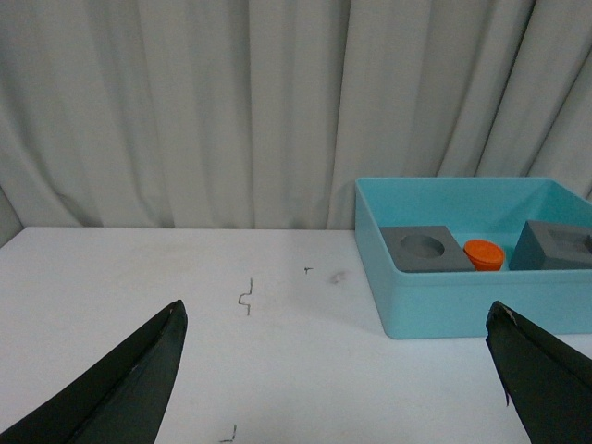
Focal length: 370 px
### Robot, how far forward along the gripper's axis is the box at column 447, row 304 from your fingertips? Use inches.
Roughly 8.4 in.

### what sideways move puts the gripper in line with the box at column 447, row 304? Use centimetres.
Right: 15.0 cm.

